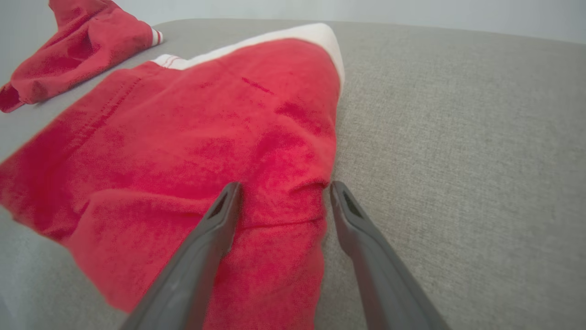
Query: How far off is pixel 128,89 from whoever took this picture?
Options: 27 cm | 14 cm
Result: 14 cm
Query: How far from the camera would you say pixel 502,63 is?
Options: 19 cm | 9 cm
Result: 19 cm
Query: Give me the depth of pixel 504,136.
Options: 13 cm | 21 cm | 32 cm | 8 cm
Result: 13 cm
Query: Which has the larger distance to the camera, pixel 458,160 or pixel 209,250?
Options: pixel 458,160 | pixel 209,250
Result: pixel 458,160
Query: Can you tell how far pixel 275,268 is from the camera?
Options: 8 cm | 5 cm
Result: 8 cm
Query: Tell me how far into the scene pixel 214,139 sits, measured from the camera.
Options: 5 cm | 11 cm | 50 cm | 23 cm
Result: 11 cm
